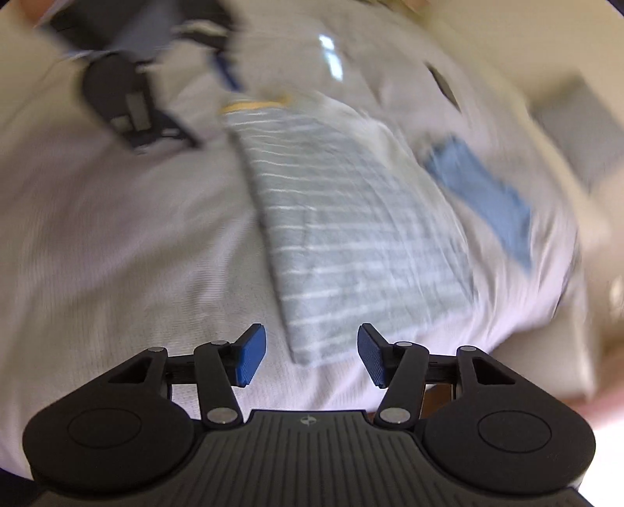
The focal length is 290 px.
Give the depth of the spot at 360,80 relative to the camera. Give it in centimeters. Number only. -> 51.2
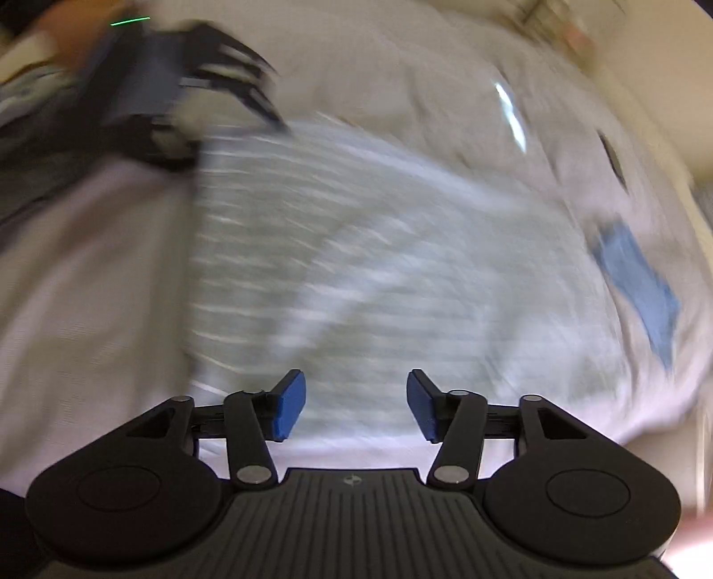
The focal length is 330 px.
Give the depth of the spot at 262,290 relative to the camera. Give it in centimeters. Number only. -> 23.5
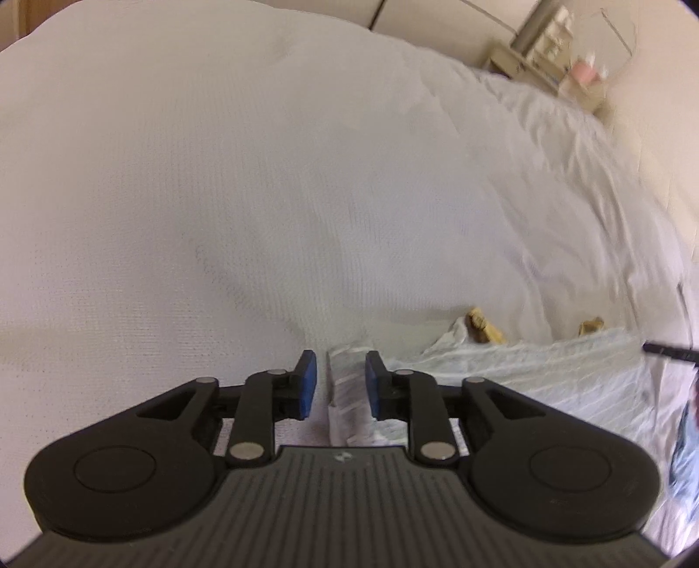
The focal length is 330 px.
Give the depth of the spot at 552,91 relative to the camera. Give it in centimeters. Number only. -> 110.6
